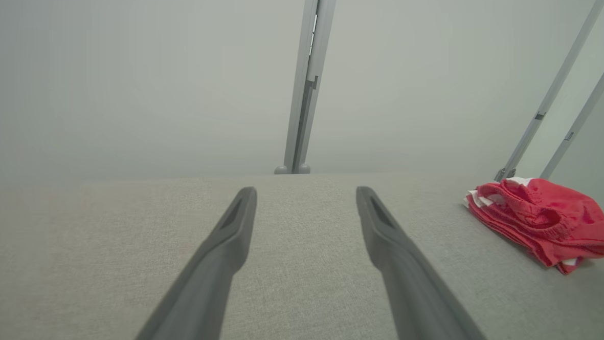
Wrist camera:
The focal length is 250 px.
Q: Range to the garment at (541, 221)?
(A) 0.19 metres (B) 0.12 metres (C) 0.31 metres (D) 0.51 metres
A: (C)
Q: The spot at (531, 199) vs the spot at (431, 128), which is nearer the lens?
(A) the spot at (531, 199) (B) the spot at (431, 128)
A: (A)
Q: Does the spot at (535, 9) lie beyond 2 metres of the camera?
(A) No (B) Yes
A: (A)
Q: I want to know how far the spot at (115, 312) is from the camera.
(A) 0.11 metres (B) 0.20 metres
A: (B)
Q: How far from the camera would you say the spot at (69, 117) is?
(A) 0.29 metres (B) 0.51 metres
A: (B)
Q: Measure how far the garment at (541, 221) and the spot at (69, 117) are from each other.
(A) 0.57 metres (B) 1.80 metres (C) 0.84 metres (D) 1.23 metres
A: (C)
Q: I need to know which of the spot at (563, 32) and the spot at (219, 51) is farther from the camera.
(A) the spot at (563, 32) (B) the spot at (219, 51)
A: (A)
Q: how far apart the spot at (219, 51) and the spot at (531, 199)
(A) 1.24 metres (B) 0.62 metres
A: (B)
